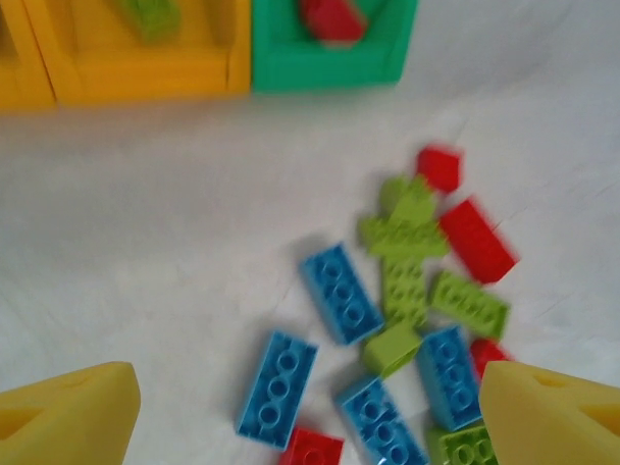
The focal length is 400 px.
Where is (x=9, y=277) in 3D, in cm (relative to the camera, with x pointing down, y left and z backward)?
(2.7, 18.0, -23.6)

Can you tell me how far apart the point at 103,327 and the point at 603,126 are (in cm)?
49.4

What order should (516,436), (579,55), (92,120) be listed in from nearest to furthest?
(516,436), (92,120), (579,55)

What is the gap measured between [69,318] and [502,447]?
0.795ft

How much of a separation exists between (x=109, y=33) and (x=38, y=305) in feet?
0.640

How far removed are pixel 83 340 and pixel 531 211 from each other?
36.8cm

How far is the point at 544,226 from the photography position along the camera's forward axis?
14.17 inches

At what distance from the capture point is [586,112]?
1.354 ft

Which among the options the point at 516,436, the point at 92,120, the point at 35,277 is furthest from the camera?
the point at 92,120

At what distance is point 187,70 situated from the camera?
0.839 feet

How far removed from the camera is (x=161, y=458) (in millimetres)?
235

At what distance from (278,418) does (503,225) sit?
0.806ft

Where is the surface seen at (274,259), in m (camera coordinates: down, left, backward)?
(0.019, 0.025, -0.283)

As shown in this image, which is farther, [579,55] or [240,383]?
[579,55]

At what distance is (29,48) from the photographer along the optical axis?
216mm

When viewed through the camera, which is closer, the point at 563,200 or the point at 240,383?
the point at 240,383

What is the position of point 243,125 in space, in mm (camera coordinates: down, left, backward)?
(-80, 50, -301)

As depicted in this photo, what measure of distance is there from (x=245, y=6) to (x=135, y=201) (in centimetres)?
14.3

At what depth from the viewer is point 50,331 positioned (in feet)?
0.771

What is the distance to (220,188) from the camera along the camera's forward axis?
28.5cm

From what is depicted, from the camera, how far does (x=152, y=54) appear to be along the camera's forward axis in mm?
247

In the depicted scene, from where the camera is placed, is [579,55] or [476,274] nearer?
[476,274]

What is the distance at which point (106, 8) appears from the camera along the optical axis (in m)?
0.289
